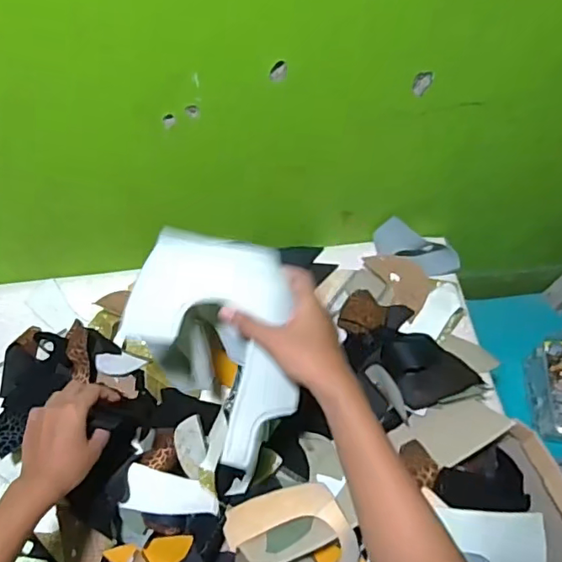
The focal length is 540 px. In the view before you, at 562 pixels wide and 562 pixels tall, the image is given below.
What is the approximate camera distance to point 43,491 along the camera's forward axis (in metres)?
0.423

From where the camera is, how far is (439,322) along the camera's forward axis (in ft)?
2.509

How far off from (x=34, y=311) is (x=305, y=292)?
0.437 meters

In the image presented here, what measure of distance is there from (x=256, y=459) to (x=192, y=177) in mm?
339

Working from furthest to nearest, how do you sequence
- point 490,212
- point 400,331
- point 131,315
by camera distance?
1. point 490,212
2. point 400,331
3. point 131,315

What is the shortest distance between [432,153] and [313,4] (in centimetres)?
26.5

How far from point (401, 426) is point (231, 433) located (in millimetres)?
242

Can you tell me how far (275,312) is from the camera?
48.9 cm

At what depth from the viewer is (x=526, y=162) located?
0.787 m

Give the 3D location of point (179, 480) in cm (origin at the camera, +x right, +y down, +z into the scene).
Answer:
(-11.4, 22.6, 56.5)

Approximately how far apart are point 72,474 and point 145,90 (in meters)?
0.385

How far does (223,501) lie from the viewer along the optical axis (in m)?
0.569

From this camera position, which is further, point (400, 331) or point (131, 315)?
point (400, 331)

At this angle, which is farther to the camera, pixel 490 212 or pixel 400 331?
pixel 490 212

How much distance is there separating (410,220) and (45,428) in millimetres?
580

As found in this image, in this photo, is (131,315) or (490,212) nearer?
(131,315)

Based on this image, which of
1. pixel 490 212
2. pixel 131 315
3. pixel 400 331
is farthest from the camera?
pixel 490 212

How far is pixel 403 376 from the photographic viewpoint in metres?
0.681

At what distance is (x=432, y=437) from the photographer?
617 millimetres

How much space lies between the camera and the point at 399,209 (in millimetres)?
811

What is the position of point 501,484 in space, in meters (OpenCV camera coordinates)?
(0.233, 0.231, 0.631)

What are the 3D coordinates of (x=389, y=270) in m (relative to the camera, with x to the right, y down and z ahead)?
(0.136, -0.003, 0.803)

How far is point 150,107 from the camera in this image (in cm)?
57.6
